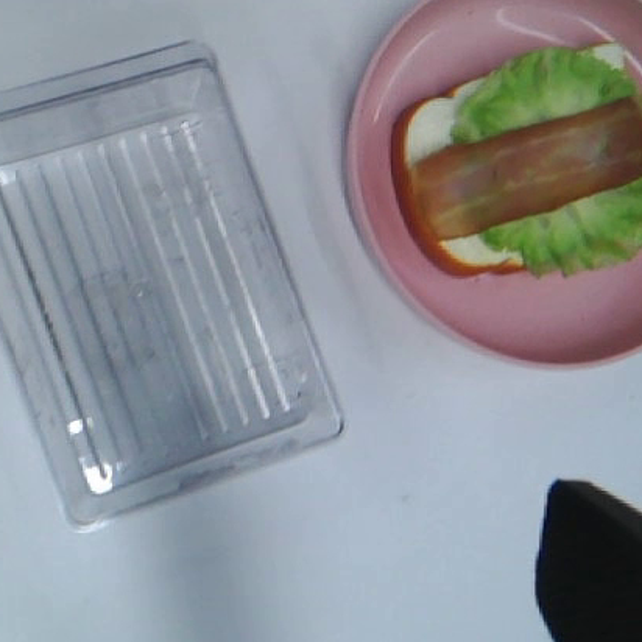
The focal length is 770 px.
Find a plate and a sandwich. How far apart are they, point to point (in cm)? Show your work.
Plate: pixel (586, 317), depth ≈ 41.1 cm
Sandwich: pixel (535, 169), depth ≈ 38.7 cm
Gap across the image ≈ 8.2 cm
Depth gap = 41.1 − 38.7 = 2.4 cm
Distance = √(gap across the image² + depth gap²) = √(8.2² + 2.4²) = 8.5 cm
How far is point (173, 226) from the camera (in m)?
0.392
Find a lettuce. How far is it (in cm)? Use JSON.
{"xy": [597, 231], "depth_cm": 39.5}
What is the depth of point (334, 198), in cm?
40.5
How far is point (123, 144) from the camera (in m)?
0.389
